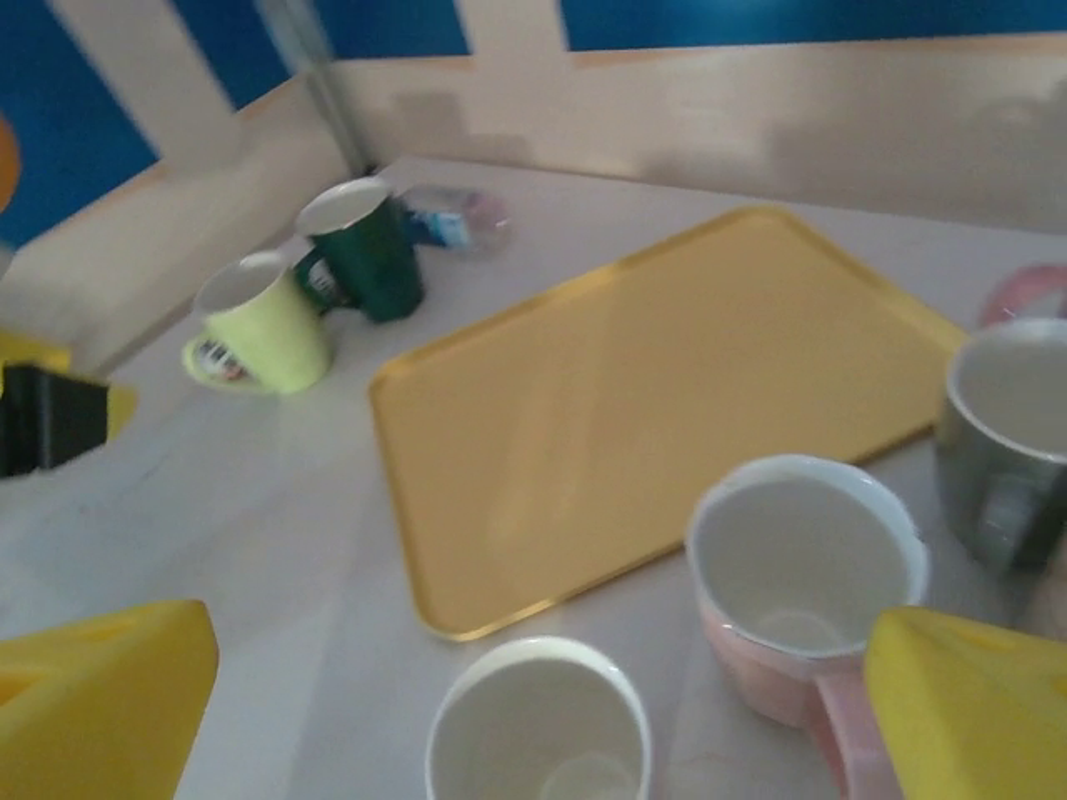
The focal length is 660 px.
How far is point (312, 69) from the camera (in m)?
0.845
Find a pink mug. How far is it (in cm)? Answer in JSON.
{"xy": [802, 549], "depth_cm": 29.7}
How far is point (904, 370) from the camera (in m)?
0.415
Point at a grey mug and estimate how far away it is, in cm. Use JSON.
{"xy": [991, 515], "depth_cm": 25.6}
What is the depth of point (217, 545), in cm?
47.9
